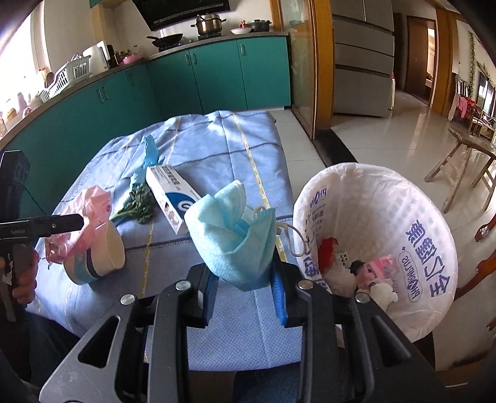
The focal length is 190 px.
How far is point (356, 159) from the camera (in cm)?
105.3
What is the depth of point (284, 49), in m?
1.231
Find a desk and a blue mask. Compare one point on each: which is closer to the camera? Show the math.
Desk: at (216, 149), depth ≈ 34.6 cm
Blue mask: at (236, 236), depth ≈ 9.1 cm
Compare the depths: 9.1 < 34.6
Closer to the camera: blue mask
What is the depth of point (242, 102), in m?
1.611
